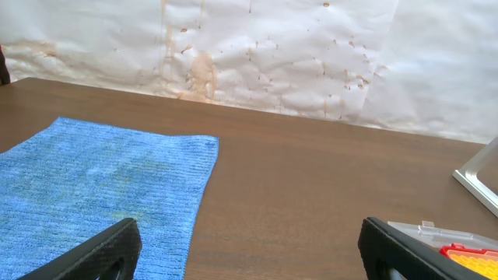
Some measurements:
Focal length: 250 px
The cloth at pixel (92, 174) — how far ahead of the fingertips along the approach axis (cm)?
roughly 19.8 cm
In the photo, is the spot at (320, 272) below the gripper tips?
yes
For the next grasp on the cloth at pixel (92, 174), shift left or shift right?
left
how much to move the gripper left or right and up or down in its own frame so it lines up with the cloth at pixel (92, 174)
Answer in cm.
21.8 cm to the left; 11.8 cm down
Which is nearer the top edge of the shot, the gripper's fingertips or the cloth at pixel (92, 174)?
the cloth at pixel (92, 174)
